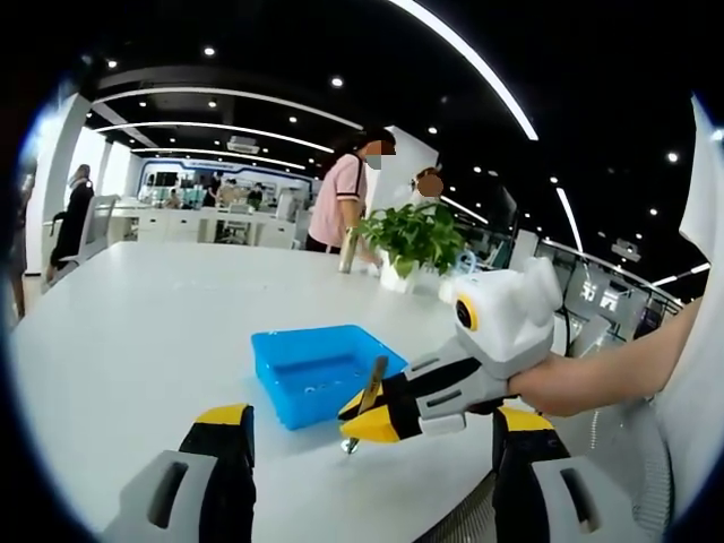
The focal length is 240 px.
the tweezers at <373, 379> depth value (m): 0.17
camera range to the potted plant at <417, 242> (m): 0.73
more remote of the point at <376, 174> and the container at <318, 367>: point at <376, 174>
